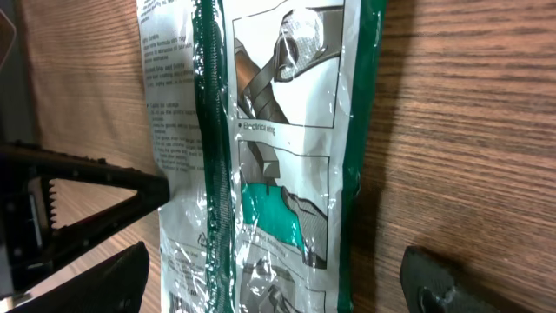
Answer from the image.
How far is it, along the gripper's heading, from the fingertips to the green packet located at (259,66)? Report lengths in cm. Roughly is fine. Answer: 3
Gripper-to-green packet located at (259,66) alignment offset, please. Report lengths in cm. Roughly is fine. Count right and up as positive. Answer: (-1, +6)
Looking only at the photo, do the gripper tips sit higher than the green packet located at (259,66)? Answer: no
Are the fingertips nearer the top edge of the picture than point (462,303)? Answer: yes
